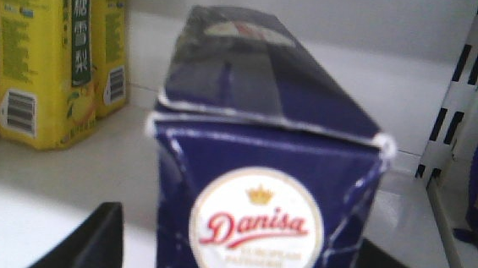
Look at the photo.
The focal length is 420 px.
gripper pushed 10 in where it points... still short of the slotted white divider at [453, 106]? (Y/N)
N

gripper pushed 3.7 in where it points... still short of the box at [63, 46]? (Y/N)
Y

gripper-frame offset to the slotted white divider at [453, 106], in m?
right: 0.189, down: 0.030, forward: 0.199

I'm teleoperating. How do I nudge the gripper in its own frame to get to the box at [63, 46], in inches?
left: 3.7, up: 0.8, forward: 7.1

